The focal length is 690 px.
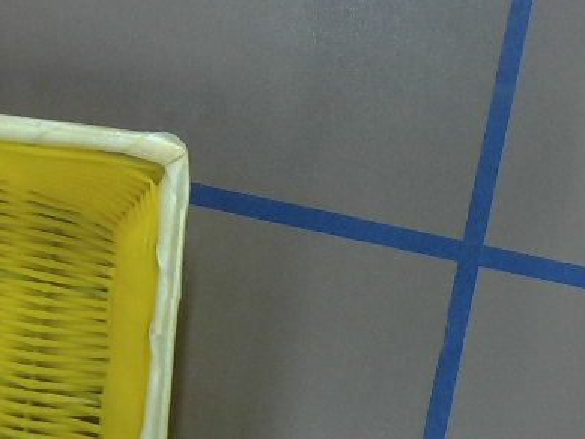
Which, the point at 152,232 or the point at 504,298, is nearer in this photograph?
the point at 152,232

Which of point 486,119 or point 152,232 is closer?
point 152,232

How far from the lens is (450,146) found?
0.321 metres

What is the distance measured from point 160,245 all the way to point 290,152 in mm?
96

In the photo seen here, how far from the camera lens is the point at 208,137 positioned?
0.324 meters

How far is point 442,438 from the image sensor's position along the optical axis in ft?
1.033

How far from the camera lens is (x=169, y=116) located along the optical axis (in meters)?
0.325

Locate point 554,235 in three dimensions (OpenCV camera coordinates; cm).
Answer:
(12.3, 0.8, 31.8)

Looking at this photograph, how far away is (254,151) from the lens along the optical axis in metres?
0.323

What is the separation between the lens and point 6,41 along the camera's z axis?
0.329 m

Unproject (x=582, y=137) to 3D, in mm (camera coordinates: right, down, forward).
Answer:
(138, -39, 319)

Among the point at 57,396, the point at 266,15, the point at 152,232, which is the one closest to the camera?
the point at 152,232

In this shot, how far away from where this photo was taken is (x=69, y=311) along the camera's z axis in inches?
12.10

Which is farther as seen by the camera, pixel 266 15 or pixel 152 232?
pixel 266 15

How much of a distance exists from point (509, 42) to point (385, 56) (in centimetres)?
6.0

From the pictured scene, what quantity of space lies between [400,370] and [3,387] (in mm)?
172

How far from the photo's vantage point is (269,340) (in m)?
0.318

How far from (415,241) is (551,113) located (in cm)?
8.9

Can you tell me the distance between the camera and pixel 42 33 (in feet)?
1.078

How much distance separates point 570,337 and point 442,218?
0.081 m

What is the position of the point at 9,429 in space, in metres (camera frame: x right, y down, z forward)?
(-0.119, 0.089, 0.306)

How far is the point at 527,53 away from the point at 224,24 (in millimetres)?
144

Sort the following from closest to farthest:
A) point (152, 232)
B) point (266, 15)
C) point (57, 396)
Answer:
point (152, 232) < point (57, 396) < point (266, 15)
